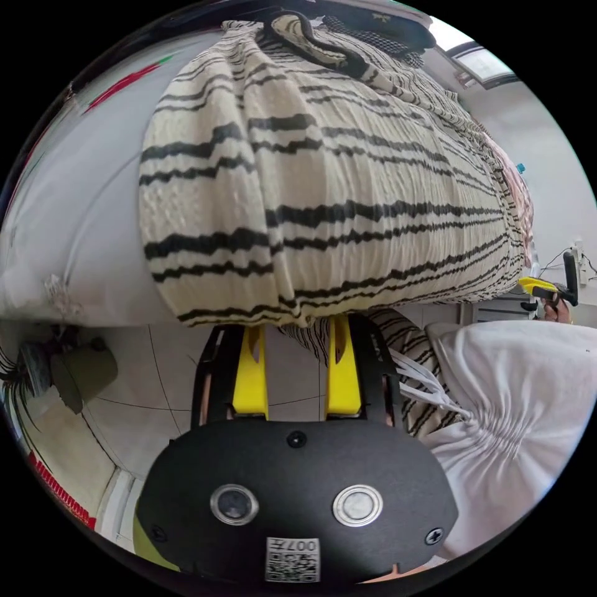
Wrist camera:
Operator: distance from camera to the point at (339, 272) (centimeters)? Leave out the unit.
Robot: 6
Operator: 2 cm: is the point at (178, 251) farther than that from the camera?
Robot: yes
Operator: I'd like to know the distance between the point at (378, 380) and the point at (339, 272). Use centimeters. Leave out the unit.
Robot: 5
Operator: farther from camera: the point at (378, 380) than the point at (167, 260)?
Robot: yes
Operator: How far off is the point at (218, 385) from the point at (167, 260) (centimeters)? Leave out the unit.
Robot: 5
Operator: More than 12 cm between the camera and the point at (381, 248)?
Robot: no
Operator: So how far is the point at (251, 359) from the point at (381, 248) (centimeters)? Leave out the unit.
Robot: 7
